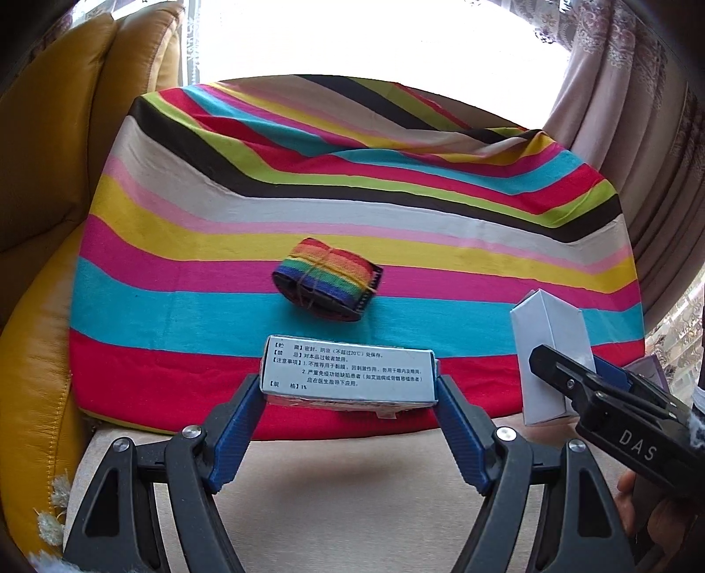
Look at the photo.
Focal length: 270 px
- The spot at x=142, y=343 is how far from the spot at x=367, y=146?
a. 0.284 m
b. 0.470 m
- b
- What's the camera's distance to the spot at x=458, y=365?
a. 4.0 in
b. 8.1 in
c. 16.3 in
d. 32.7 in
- b
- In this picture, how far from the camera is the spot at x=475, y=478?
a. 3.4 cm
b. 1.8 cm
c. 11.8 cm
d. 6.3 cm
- d
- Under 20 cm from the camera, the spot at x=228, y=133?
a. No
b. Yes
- a
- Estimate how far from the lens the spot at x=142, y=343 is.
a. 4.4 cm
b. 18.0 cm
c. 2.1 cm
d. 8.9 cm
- b
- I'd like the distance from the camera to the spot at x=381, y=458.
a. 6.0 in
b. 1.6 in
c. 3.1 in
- a
